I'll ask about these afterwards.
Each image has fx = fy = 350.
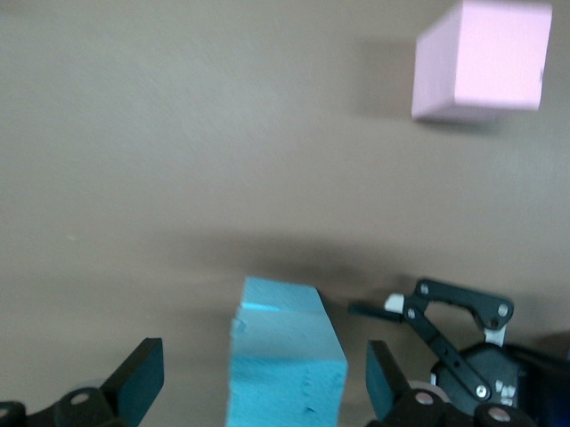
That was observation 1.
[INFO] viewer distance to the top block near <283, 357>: 0.172m.
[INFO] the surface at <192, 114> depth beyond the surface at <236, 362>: 0.097m.
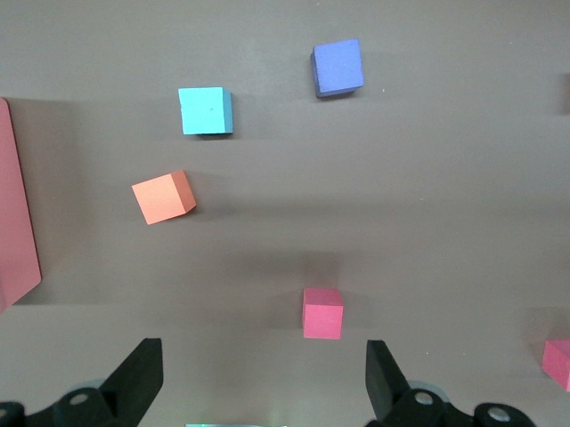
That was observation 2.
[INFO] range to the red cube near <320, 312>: 0.532m.
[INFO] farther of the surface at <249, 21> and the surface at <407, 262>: The surface at <407, 262>.
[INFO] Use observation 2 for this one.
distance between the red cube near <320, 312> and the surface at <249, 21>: 0.439m.
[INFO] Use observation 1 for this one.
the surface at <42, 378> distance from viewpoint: 0.282m.
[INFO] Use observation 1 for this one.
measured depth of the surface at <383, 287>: 0.298m.
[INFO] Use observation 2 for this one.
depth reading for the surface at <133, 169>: 0.536m.
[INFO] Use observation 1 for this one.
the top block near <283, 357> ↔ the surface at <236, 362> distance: 0.023m.
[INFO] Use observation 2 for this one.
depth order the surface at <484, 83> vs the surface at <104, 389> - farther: The surface at <484, 83>.
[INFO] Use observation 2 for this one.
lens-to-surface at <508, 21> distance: 0.488m.
